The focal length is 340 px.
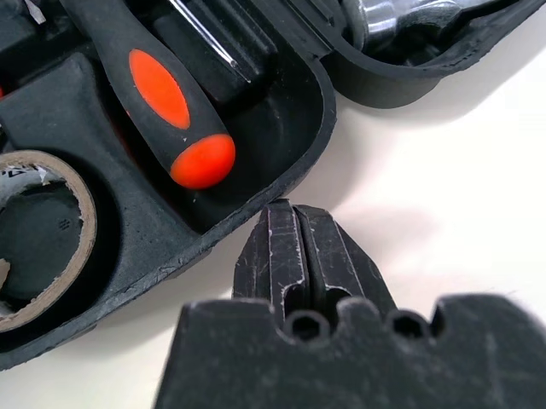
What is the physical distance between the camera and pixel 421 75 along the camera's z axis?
0.120 metres

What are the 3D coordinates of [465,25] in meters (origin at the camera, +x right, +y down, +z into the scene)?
(0.075, -0.067, 0.128)

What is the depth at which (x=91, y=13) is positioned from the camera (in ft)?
0.409

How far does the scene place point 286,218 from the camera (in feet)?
0.276

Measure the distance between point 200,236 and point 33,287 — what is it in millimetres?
63

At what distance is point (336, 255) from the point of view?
71 millimetres

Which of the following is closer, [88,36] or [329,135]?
[329,135]

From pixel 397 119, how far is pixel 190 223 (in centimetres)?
9.7

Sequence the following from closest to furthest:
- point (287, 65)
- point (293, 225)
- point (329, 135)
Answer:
point (293, 225), point (329, 135), point (287, 65)

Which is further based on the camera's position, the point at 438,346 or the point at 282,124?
the point at 282,124

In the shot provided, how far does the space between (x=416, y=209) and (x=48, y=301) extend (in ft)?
0.437

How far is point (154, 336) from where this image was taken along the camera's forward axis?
12.0 cm

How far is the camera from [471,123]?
14.4 cm

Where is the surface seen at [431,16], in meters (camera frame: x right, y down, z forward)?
(0.061, -0.070, 0.126)

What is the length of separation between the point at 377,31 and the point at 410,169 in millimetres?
56

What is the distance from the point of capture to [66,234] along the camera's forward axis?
12.4 cm

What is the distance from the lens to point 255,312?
0.053 metres

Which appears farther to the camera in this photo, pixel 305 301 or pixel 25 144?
pixel 25 144

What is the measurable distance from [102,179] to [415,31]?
0.129 meters

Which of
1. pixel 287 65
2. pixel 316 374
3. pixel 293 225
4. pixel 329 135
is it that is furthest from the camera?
pixel 287 65

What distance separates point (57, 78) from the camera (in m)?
0.127

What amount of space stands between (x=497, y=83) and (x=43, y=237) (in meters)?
0.198

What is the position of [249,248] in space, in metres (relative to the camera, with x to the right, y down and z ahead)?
(-0.005, 0.011, 0.078)
